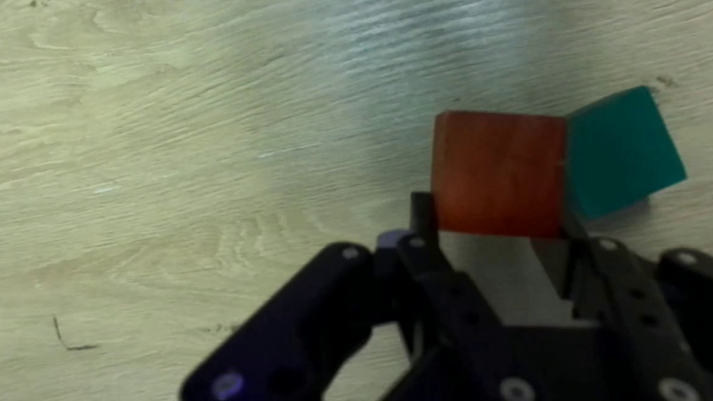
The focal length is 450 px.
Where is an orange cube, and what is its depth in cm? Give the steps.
Location: (498, 164)
Edges: (494, 234), (501, 113)
Apparent size = sqrt((501 - 494)^2 + (234 - 113)^2) = 121 px
True size: about 4.0 cm
Distance from the camera = focal length * true size / apparent size = 450 * 4.0 / 121 = 14.9 cm
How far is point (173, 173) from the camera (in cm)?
29.9
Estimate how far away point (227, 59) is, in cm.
28.7
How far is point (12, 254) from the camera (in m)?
0.322
